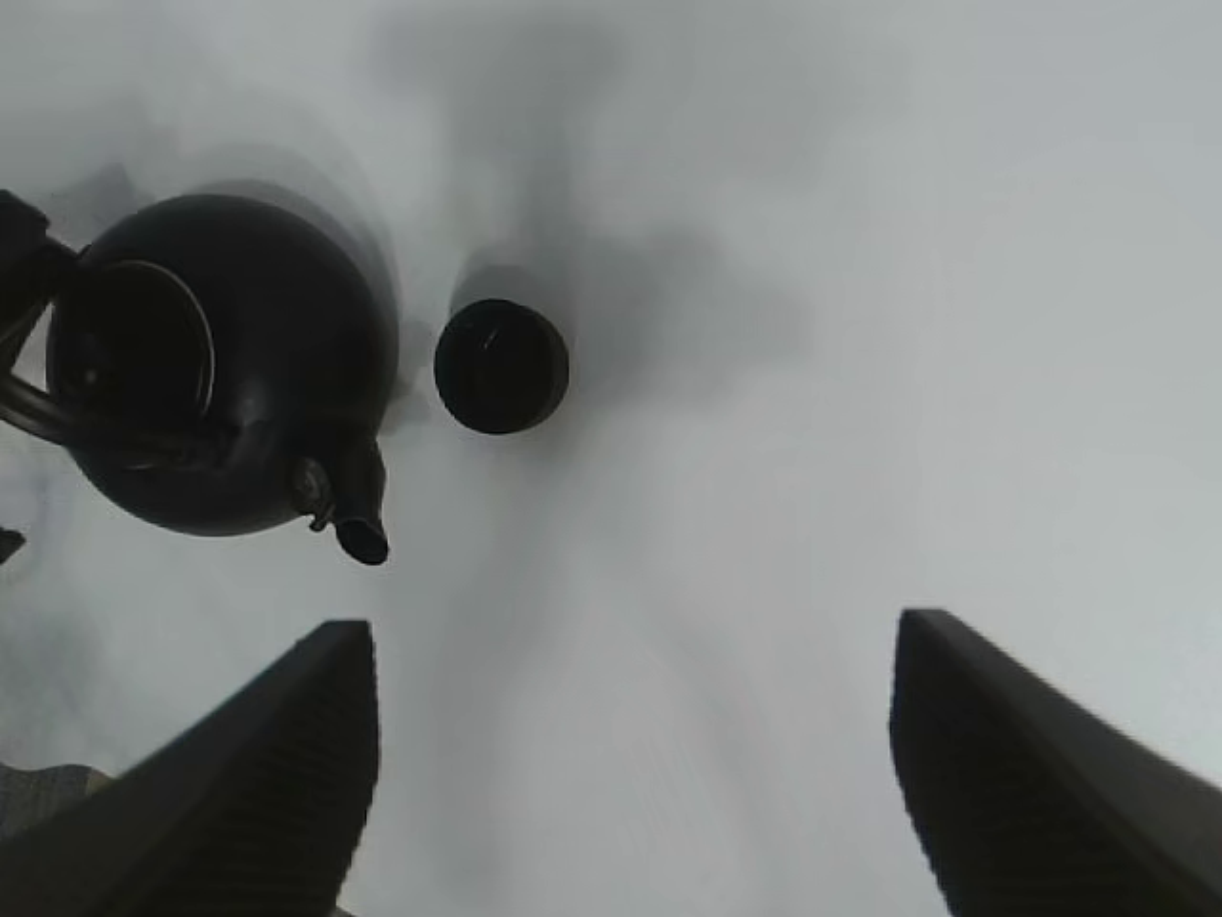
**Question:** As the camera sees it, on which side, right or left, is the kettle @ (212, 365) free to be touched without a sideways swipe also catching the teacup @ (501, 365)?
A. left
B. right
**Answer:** A. left

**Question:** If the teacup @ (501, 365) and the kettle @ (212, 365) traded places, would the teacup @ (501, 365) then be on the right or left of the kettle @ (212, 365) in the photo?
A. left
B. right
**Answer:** A. left

